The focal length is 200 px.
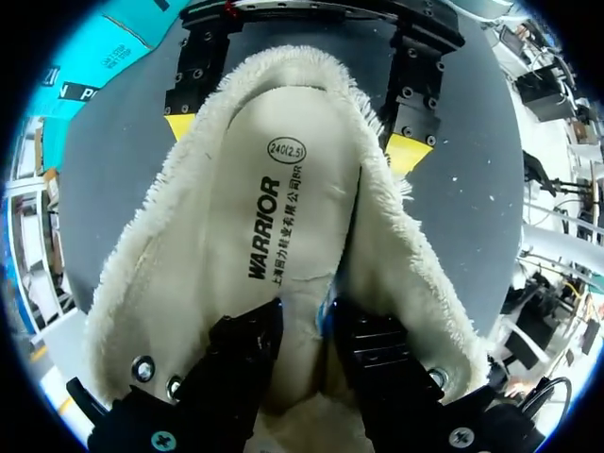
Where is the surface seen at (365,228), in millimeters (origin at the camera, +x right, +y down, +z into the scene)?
(23, -2, 78)

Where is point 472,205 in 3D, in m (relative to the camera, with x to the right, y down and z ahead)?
(0.121, -0.020, 0.109)

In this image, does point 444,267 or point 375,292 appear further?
point 444,267

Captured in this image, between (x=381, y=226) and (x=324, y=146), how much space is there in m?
0.040

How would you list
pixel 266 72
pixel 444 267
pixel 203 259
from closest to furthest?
pixel 266 72 → pixel 203 259 → pixel 444 267

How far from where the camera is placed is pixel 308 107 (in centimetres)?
7.2

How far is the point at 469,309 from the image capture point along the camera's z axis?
0.125 m

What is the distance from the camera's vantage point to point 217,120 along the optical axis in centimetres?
6.2

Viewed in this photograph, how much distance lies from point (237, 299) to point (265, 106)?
3.73 inches

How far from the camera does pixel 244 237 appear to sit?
9.2cm

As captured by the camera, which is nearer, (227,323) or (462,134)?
(227,323)

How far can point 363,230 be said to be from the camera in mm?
79

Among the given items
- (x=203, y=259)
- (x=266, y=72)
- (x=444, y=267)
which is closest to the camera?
(x=266, y=72)

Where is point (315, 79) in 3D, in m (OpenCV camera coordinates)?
(0.003, -0.064, 0.066)

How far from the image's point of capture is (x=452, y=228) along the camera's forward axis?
112 mm

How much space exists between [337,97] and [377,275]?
0.074 m

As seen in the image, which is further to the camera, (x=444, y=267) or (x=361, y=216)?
(x=444, y=267)

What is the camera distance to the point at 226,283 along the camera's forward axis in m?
0.093

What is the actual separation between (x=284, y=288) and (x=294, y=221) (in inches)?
1.37

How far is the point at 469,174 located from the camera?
0.105 meters

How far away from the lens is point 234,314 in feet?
0.312

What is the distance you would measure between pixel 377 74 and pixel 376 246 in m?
0.114

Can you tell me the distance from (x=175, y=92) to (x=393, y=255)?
11.5 cm
